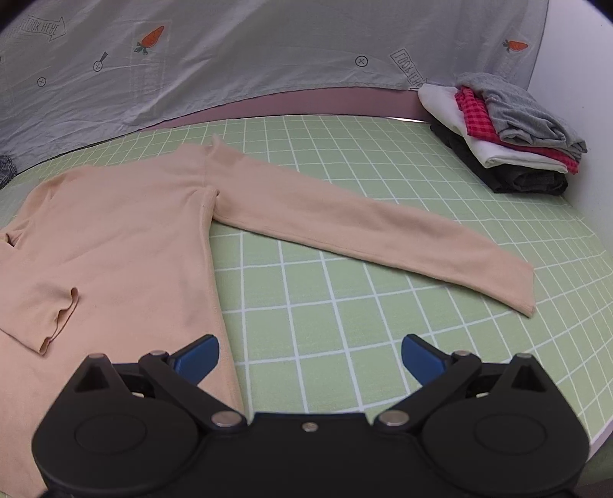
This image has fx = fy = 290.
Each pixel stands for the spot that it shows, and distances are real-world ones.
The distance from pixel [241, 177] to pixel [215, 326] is 21.5 cm.
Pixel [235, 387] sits 18.5 cm from the camera.
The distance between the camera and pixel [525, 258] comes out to 30.0 cm.
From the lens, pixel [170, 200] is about 31.8 cm away.
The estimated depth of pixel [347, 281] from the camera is 25.9 cm.
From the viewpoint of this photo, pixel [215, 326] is 21.7 cm away.
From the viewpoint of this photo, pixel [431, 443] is 4.4 cm away.
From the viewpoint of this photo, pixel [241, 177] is 35.5 cm away.
